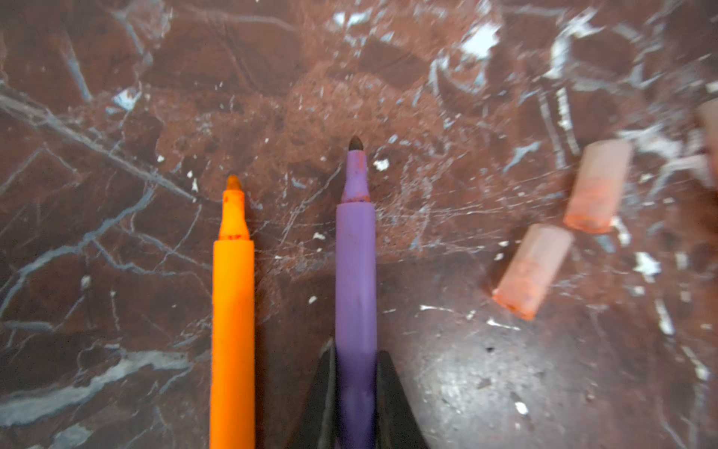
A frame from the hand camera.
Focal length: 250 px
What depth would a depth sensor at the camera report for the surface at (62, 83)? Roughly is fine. Approx. 12 cm.
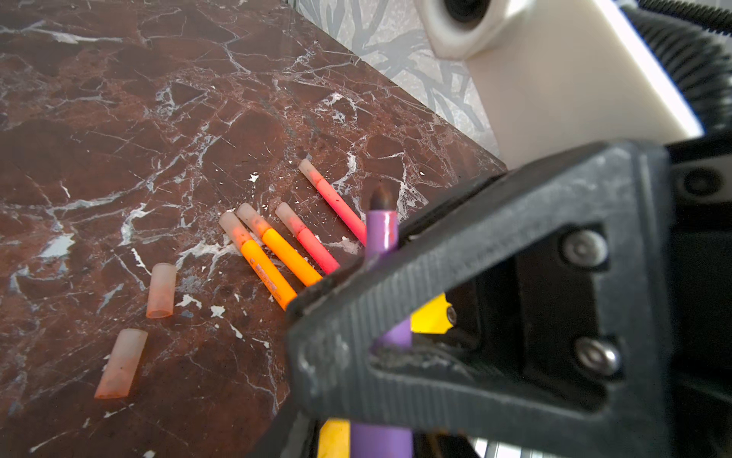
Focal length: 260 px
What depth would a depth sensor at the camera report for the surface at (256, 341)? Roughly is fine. Approx. 20 cm.
